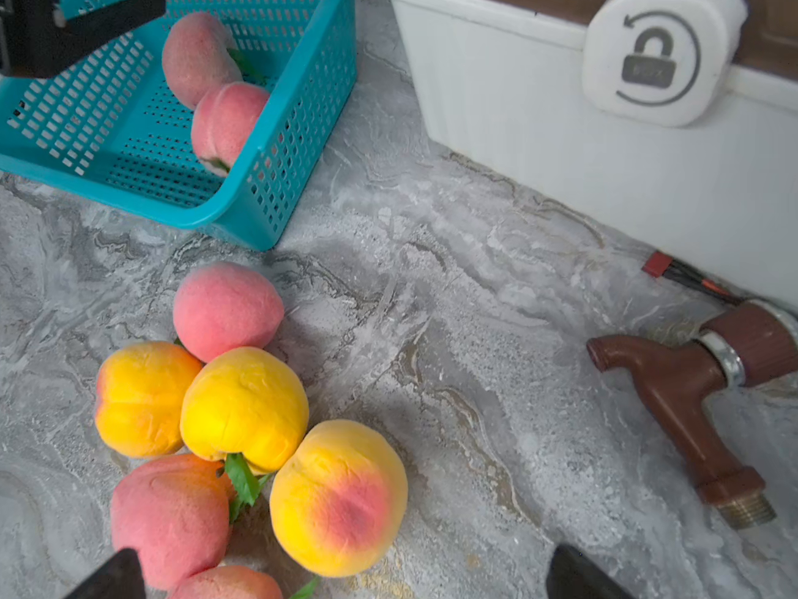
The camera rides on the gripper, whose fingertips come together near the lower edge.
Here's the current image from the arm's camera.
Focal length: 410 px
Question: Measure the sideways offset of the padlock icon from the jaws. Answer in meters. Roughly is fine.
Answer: 0.11m to the right, approximately.

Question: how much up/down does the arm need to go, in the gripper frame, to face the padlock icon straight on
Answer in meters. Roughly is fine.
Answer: Shift 0.10m up to line up.

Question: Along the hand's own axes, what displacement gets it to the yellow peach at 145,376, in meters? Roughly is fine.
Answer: The gripper should go 0.14m to the left, 0.06m down and 0.18m forward.

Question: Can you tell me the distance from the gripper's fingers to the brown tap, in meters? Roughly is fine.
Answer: It's 0.23m.

